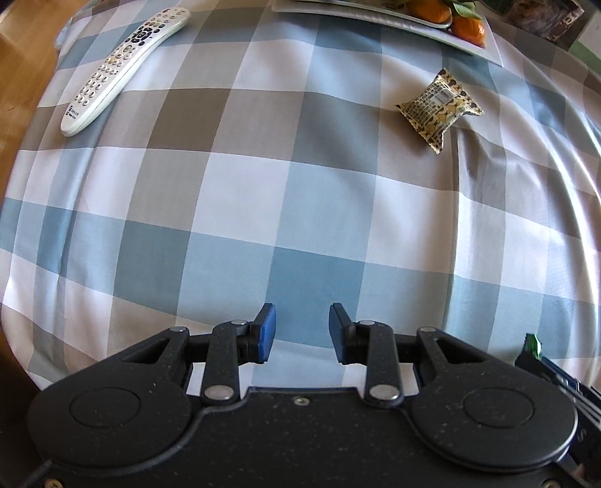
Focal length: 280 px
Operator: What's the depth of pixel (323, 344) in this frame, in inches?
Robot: 7.2 in
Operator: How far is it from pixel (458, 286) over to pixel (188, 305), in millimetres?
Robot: 196 mm
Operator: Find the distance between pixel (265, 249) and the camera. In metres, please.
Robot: 0.189 m
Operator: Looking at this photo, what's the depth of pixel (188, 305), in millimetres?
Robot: 185 mm
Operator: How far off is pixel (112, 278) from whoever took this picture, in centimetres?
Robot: 18.6 cm
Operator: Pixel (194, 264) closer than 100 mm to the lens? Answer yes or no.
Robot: no
